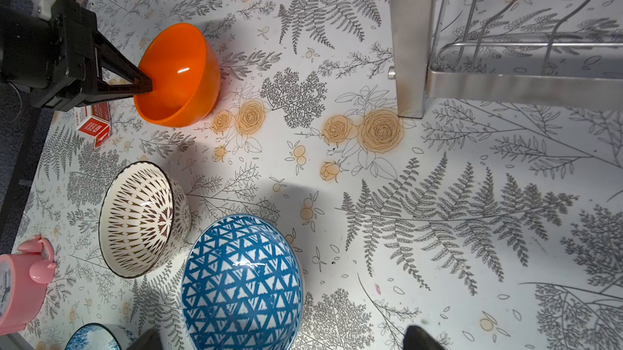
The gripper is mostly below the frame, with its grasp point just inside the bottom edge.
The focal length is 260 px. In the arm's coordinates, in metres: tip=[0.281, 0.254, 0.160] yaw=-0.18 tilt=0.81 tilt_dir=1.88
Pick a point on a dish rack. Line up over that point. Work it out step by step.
Dish rack: at (536, 29)
Spot straight below the gripper: (359, 295)
Gap right in the image ≈ 0.145 m
Gap up in the image ≈ 0.191 m
Image right, in the arm's axes = (cos(yaw), sin(yaw)) = (cos(-0.18), sin(-0.18)) = (0.984, -0.179)
Image up, in the arm's axes = (-sin(yaw), cos(yaw)) = (0.179, 0.984)
Move = gap right × image right + gap up × image up = 0.145 × (0.984, -0.179) + 0.191 × (0.179, 0.984) = (0.177, 0.162) m
New position = tip + move = (0.281, 0.254) + (0.177, 0.162) = (0.458, 0.416) m
Distance to move = √(0.177² + 0.162²) = 0.240 m
Lined up to begin with (within 0.02 m)? 0.240 ≥ 0.02, so no
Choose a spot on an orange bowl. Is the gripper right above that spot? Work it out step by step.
Orange bowl: at (178, 62)
Spot straight below the gripper: (359, 295)
Gap right in the image ≈ -0.198 m
Gap up in the image ≈ 0.249 m
Image right, in the arm's axes = (cos(yaw), sin(yaw)) = (cos(-0.18), sin(-0.18)) = (0.984, -0.179)
Image up, in the arm's axes = (-sin(yaw), cos(yaw)) = (0.179, 0.984)
Move = gap right × image right + gap up × image up = -0.198 × (0.984, -0.179) + 0.249 × (0.179, 0.984) = (-0.150, 0.280) m
New position = tip + move = (0.281, 0.254) + (-0.150, 0.280) = (0.131, 0.534) m
Distance to move = √((-0.150)² + 0.280²) = 0.318 m
Lined up (within 0.02 m)? 0.318 ≥ 0.02, so no
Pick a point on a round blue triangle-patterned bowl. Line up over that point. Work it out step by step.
Round blue triangle-patterned bowl: at (241, 275)
Spot straight below the gripper: (359, 295)
Gap right in the image ≈ -0.110 m
Gap up in the image ≈ 0.012 m
Image right, in the arm's axes = (cos(yaw), sin(yaw)) = (cos(-0.18), sin(-0.18)) = (0.984, -0.179)
Image up, in the arm's axes = (-sin(yaw), cos(yaw)) = (0.179, 0.984)
Move = gap right × image right + gap up × image up = -0.110 × (0.984, -0.179) + 0.012 × (0.179, 0.984) = (-0.106, 0.031) m
New position = tip + move = (0.281, 0.254) + (-0.106, 0.031) = (0.175, 0.285) m
Distance to move = √((-0.106)² + 0.031²) = 0.110 m
Lined up to begin with (within 0.02 m)? 0.110 ≥ 0.02, so no
